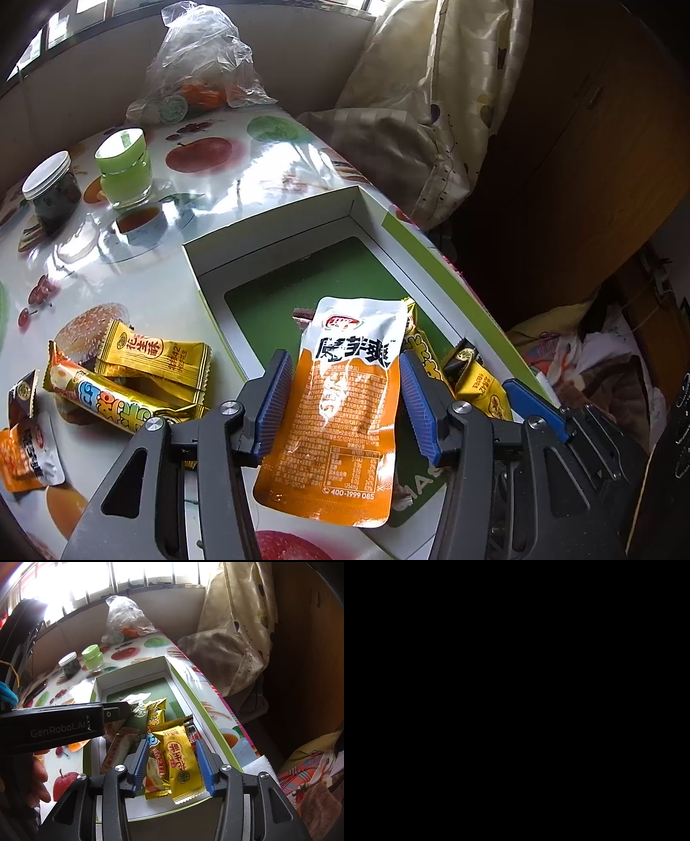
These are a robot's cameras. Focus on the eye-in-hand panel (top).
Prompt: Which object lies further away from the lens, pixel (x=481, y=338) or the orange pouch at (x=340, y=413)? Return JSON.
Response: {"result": "pixel (x=481, y=338)"}

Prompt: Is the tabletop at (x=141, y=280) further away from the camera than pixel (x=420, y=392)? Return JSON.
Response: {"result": true}

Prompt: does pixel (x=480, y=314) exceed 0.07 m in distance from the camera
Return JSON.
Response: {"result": true}

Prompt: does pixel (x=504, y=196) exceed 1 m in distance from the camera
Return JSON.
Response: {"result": false}

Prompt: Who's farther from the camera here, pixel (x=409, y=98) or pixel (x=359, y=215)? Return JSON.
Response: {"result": "pixel (x=409, y=98)"}

